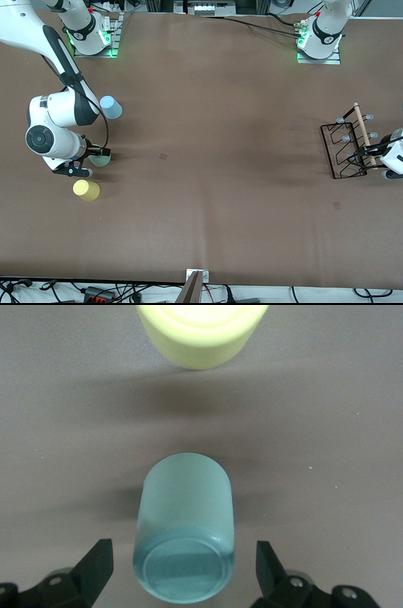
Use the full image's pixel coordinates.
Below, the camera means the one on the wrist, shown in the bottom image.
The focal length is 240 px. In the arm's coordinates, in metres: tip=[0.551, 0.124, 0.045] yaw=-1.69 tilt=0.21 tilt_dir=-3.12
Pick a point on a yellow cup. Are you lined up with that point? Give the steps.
Yellow cup: pixel (202, 333)
Going straight down, the gripper lands at: (187, 546)
Error right in the image ~ 0.011 m
Error up in the image ~ 0.123 m
Image right, in the arm's axes = (cos(yaw), sin(yaw)) = (cos(-1.69), sin(-1.69)) = (-0.119, -0.993)
Image up, in the arm's axes = (-sin(yaw), cos(yaw)) = (0.993, -0.119)
Move = error right * image right + error up * image up = 0.011 * (-0.119, -0.993) + 0.123 * (0.993, -0.119) = (0.121, -0.026) m
New position = tip + move = (0.551, 0.124) + (0.121, -0.026) = (0.672, 0.098) m
Distance to move = sqrt(0.121**2 + (-0.026)**2) = 0.124 m
Lined up (within 0.02 m)? 0.124 >= 0.02, so no
